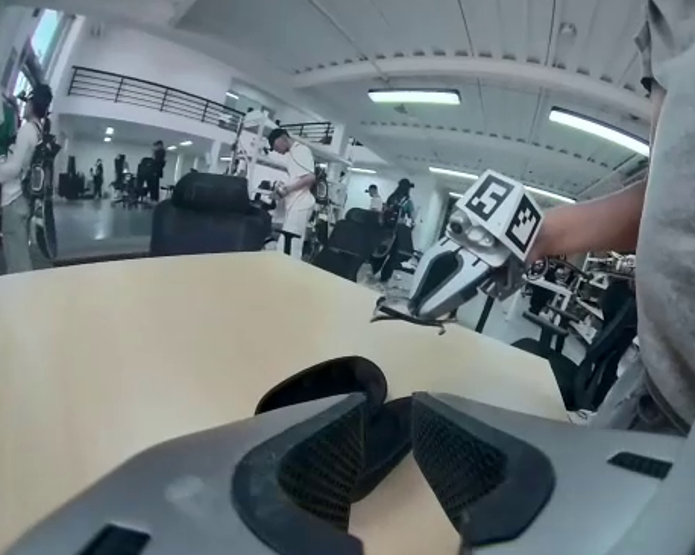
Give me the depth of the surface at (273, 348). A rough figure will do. 36 cm
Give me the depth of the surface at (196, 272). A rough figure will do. 58 cm
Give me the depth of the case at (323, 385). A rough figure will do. 25 cm
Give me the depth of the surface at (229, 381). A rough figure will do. 27 cm
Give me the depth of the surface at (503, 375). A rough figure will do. 36 cm
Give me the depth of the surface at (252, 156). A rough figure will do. 269 cm
